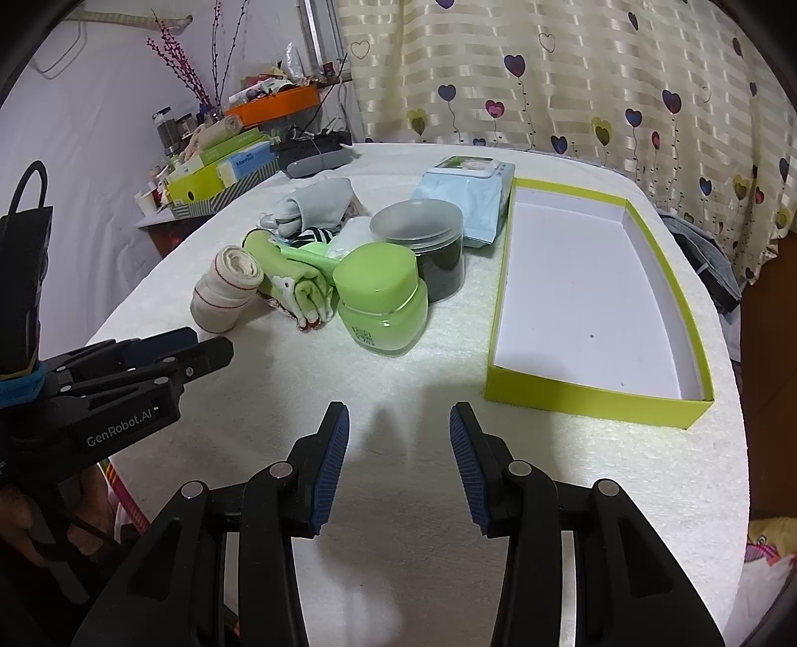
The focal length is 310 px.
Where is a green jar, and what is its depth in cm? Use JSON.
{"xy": [383, 306], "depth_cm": 17.4}
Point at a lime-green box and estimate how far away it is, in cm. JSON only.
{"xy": [596, 331], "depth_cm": 19.0}
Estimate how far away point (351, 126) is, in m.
0.773
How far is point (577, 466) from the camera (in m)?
0.135
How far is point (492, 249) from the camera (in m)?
0.272
